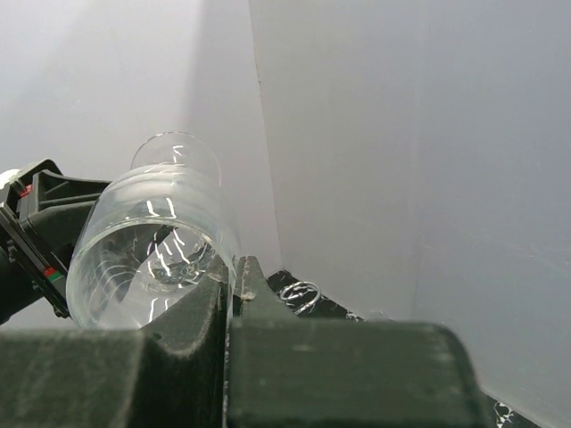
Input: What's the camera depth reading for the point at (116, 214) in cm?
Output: 14 cm
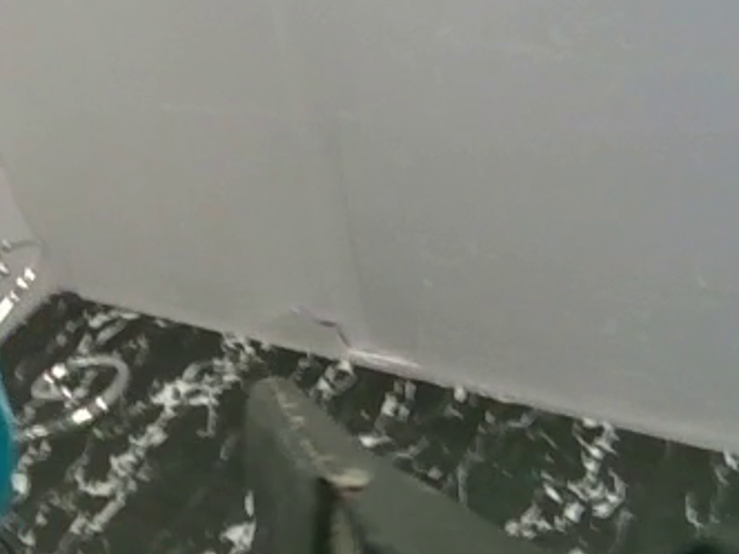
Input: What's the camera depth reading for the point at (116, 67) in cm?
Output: 81 cm
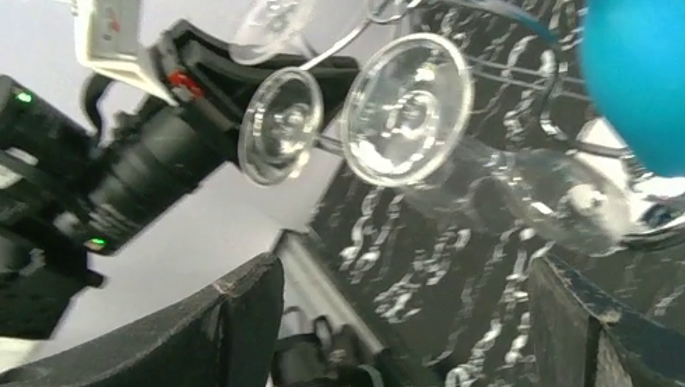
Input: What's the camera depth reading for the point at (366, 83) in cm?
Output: 29 cm
